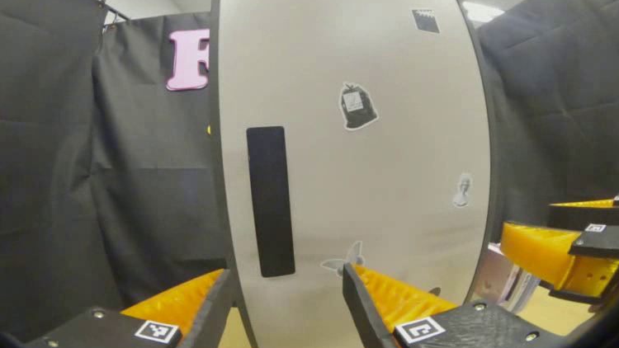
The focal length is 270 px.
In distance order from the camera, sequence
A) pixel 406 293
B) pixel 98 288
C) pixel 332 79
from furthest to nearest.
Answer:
1. pixel 98 288
2. pixel 332 79
3. pixel 406 293

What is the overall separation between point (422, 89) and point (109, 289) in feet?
2.35

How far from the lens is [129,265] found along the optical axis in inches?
18.91

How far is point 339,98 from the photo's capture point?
0.528ft

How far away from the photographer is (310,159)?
6.35 inches

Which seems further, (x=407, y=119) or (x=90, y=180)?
(x=90, y=180)

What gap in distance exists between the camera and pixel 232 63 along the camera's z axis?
14.3 centimetres

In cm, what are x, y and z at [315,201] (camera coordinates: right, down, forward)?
(0.4, 2.0, 16.5)

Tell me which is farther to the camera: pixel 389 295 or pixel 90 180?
pixel 90 180

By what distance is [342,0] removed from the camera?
152 millimetres

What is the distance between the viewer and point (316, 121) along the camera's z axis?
0.16 meters

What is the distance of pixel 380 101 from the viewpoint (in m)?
0.17

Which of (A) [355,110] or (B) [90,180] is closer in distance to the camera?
(A) [355,110]

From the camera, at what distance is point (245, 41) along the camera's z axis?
0.14m

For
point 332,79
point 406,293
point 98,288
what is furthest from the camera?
point 98,288

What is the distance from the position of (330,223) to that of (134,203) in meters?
0.50

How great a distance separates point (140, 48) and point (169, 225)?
1.663ft

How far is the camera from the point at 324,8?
15.1 cm

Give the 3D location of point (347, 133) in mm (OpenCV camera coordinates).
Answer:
(25, -29, 165)

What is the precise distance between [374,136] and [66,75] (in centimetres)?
62.9

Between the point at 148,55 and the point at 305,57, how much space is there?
1.934 feet

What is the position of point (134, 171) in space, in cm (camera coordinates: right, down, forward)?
(-37.5, 1.0, 48.0)

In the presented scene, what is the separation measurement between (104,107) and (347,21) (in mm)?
581
